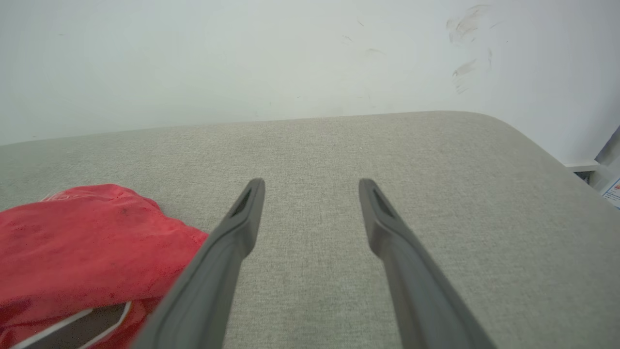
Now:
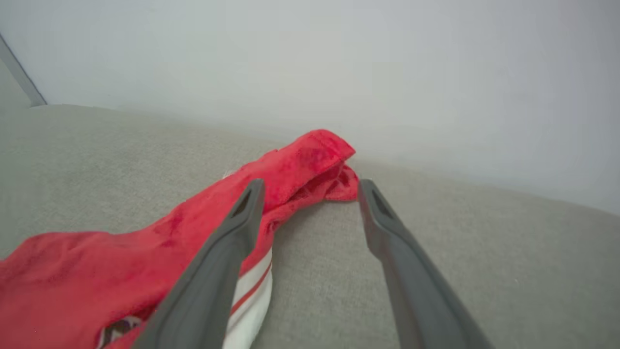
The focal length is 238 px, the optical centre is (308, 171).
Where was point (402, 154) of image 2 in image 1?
[308, 116]
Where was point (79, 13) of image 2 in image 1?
out of view
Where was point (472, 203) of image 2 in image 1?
[342, 122]
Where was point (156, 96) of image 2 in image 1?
[85, 122]
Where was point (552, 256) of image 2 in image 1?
[390, 134]
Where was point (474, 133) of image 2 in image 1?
[350, 85]
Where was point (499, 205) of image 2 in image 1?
[360, 119]
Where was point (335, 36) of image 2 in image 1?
[226, 34]
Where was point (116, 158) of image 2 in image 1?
[62, 160]
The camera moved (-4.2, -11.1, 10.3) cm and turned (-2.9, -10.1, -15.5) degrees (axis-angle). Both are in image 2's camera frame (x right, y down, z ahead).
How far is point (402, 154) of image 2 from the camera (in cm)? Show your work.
Same point in image 1: (308, 116)
Lens distortion: small
With the camera's turn undone = (308, 116) rotated by (2.9, 10.1, 15.5) degrees = (367, 110)
Parallax in y = 110 - 154 = -44 px
Pixels from centre = 110 - 171 = -61 px
Depth = (focal length · move down - pixels from centre · move ahead) / parallax = (238 · (-11.1) - (-61) · 10.3) / (-44) = (-2641.8 - (-628.3)) / (-44) = -2013.5 / (-44) = 45.8 cm
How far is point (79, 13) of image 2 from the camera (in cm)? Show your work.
Same point in image 1: out of view, so can't triangulate
Depth ≈ 48.3 cm
